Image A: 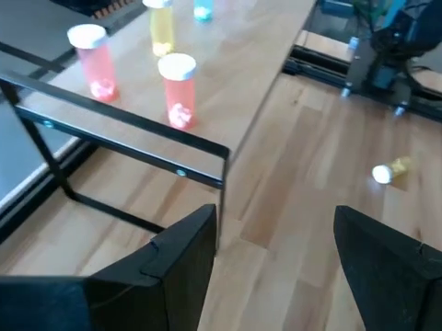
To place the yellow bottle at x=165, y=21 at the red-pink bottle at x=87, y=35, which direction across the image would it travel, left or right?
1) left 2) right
1)
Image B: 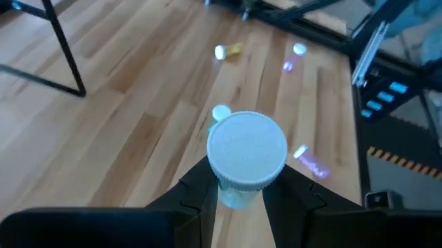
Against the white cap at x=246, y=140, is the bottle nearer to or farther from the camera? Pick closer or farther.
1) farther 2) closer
1)
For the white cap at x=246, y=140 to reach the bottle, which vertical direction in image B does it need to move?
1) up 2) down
1)
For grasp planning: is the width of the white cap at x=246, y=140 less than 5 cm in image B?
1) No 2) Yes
2)
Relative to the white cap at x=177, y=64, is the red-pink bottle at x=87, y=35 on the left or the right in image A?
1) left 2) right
1)
